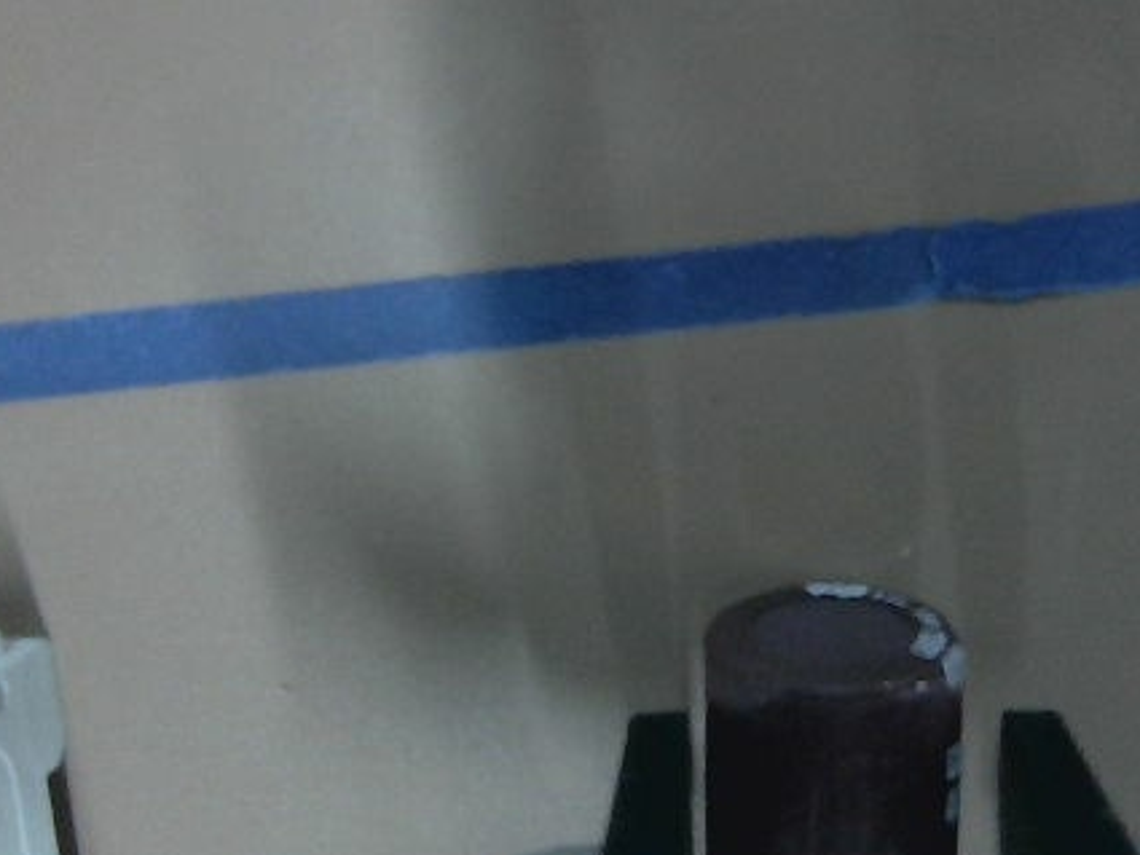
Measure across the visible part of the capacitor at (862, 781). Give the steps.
Actual size ≈ 2.9 cm
Edges: (706, 781), (956, 781)
Size in pixels = 956 − 706 = 250 px
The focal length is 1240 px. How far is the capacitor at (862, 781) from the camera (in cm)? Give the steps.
Distance = focal length × actual size / size in pixels = 1240 × 2.9 / 250 = 14.4 cm
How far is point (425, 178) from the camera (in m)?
0.152
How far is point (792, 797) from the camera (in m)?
0.139
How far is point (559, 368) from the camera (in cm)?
15.6
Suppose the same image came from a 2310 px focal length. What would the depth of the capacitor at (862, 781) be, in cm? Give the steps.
Distance = focal length × actual size / size in pixels = 2310 × 2.9 / 250 = 26.8 cm
